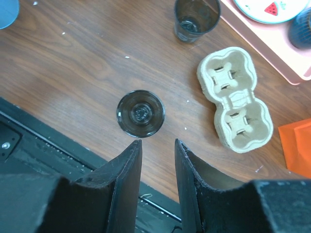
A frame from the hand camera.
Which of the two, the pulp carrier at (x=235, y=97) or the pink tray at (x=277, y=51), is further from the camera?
The pink tray.
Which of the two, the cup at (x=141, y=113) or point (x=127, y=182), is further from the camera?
The cup at (x=141, y=113).
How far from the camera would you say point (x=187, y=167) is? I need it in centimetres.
Approximately 9.0 cm.
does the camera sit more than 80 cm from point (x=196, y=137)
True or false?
False.
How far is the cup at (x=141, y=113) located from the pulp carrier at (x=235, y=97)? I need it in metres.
Approximately 0.208 m.
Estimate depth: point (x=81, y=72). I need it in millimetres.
Approximately 433 mm.
